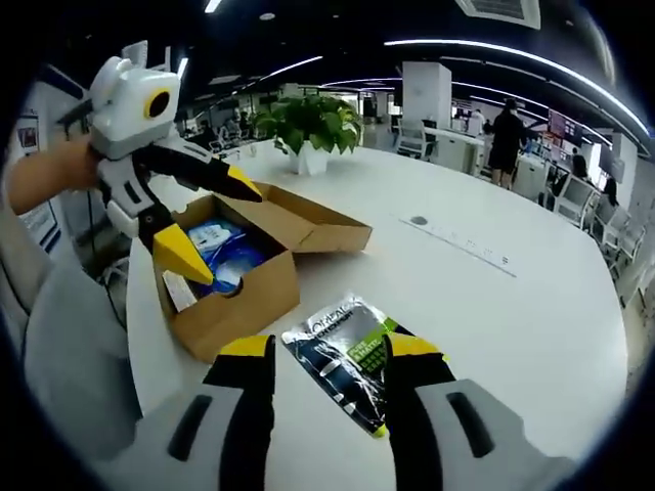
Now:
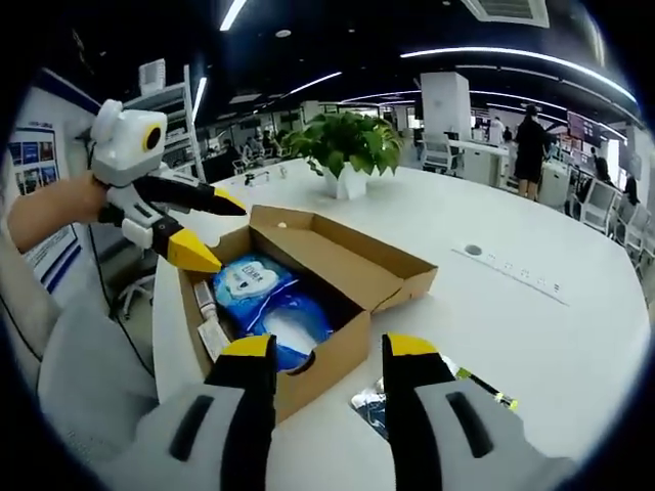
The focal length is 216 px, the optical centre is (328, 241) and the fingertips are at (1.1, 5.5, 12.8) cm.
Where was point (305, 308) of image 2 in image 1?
[249, 257]
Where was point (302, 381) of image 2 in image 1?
[231, 304]
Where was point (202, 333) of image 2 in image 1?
[165, 278]
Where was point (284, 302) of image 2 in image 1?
[234, 254]
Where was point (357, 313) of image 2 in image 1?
[281, 252]
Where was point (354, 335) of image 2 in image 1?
[281, 275]
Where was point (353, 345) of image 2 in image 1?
[282, 286]
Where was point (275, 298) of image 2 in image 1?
[226, 249]
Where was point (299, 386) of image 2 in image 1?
[228, 309]
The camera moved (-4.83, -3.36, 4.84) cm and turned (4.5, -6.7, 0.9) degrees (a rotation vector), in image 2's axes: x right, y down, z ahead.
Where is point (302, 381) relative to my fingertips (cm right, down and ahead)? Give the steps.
In image 1: (231, 304)
Lens distortion: too large to triangulate
Estimated depth ~ 15.2 cm
Right of the camera ~ -2.2 cm
Down from the camera ~ 11.6 cm
From the fingertips = (right, down, depth) - fingertips = (-2.2, 11.6, 15.2) - (1.1, 5.5, 12.8) = (-3.3, 6.1, 2.4) cm
Between the fingers? no
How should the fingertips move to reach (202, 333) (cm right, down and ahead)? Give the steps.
In image 1: (165, 278)
Lens distortion: too large to triangulate
Estimated depth ~ 19.7 cm
Right of the camera ~ -14.2 cm
Down from the camera ~ 10.4 cm
From the fingertips = (right, down, depth) - fingertips = (-14.2, 10.4, 19.7) - (1.1, 5.5, 12.8) = (-15.3, 4.9, 6.9) cm
Between the fingers? no
